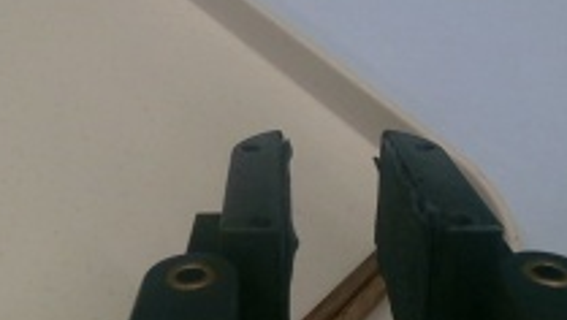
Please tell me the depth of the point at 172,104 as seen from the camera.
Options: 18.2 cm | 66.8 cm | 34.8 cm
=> 18.2 cm
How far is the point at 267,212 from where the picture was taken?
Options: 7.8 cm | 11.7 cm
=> 7.8 cm
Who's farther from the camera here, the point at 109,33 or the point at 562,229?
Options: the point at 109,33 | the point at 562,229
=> the point at 109,33
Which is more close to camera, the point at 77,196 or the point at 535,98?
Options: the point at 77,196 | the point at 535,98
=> the point at 77,196
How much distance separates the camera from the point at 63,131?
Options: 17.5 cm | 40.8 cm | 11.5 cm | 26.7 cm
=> 17.5 cm
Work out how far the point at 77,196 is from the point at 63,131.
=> 2.3 cm
